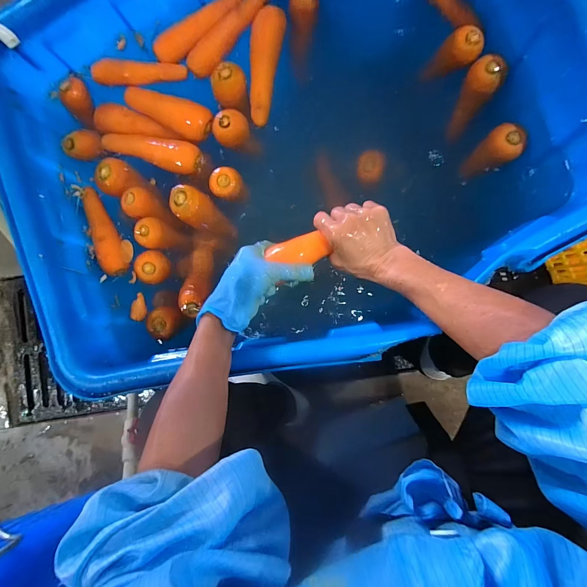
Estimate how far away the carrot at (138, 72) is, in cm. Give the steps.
Endpoints: (90, 71), (187, 74)
True size ~ 14.9 cm
Apparent size = sqrt((187 - 90)**2 + (74 - 71)**2) = 97 px
Focal length ~ 300 px
Distance = focal length * true size / apparent size = 300 * 14.9 / 97 = 46.1 cm
